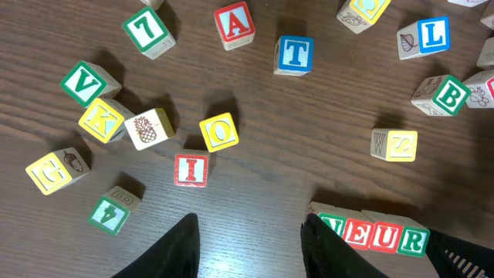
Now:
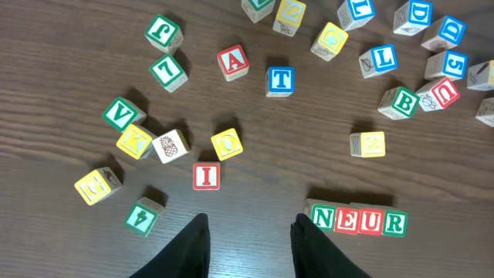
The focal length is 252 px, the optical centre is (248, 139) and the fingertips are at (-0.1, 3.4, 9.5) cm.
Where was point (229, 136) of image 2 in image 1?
[223, 122]
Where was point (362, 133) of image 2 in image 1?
[390, 130]
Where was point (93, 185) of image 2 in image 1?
[49, 171]
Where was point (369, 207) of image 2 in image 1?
[385, 219]
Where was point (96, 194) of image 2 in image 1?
[53, 183]
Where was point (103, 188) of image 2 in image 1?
[61, 175]
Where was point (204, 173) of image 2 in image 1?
[189, 166]
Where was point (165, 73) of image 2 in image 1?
[144, 34]
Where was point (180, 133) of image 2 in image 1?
[161, 114]
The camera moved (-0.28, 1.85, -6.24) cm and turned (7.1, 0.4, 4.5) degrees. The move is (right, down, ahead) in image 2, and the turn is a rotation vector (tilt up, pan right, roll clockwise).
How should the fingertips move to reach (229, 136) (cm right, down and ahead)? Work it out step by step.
Match in image 1: (223, 122)
Lens distortion: small
With the camera's turn undone = (223, 122) rotated by (-7.1, -0.4, -4.5) degrees = (221, 155)
Shift in y = 155 - 136 = 19 px
Pixels from centre = 155 - 139 = 16 px
Depth = (focal length * move down - pixels from centre * move ahead) / shift = (252 * 1.85 - 16 * (-6.24)) / 19 = (466.2 - (-99.84)) / 19 = 566.04 / 19 = 29.8 cm
Right of the camera = (x - centre x) * depth / focal length = (229 - 248) * 29.8 / 252 = -2.2 cm
Down from the camera = (y - centre y) * depth / focal length = (136 - 139) * 29.8 / 252 = -0.4 cm
Offset = (right, down, depth) - fingertips = (-2.2, -0.4, 29.8) - (-0.1, 3.4, 9.5) = (-2.1, -3.8, 20.3) cm
Is that point where the fingertips would close? no
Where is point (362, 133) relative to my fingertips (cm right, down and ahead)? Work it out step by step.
Match in image 1: (390, 130)
Lens distortion: small
With the camera's turn undone = (390, 130) rotated by (-7.1, -0.4, -4.5) degrees = (388, 150)
Shift in x = 388 - 362 = 26 px
Pixels from centre = 388 - 248 = 140 px
Depth = (focal length * move right - pixels from centre * move ahead) / shift = (252 * (-0.28) - 140 * (-6.24)) / 26 = (-70.56 - (-873.6)) / 26 = 803.04 / 26 = 30.9 cm
Right of the camera = (x - centre x) * depth / focal length = (362 - 248) * 30.9 / 252 = 14.0 cm
Down from the camera = (y - centre y) * depth / focal length = (133 - 139) * 30.9 / 252 = -0.7 cm
Offset = (right, down, depth) - fingertips = (14.0, -0.7, 30.9) - (-0.1, 3.4, 9.5) = (14.1, -4.1, 21.4) cm
Is that point where the fingertips would close? no
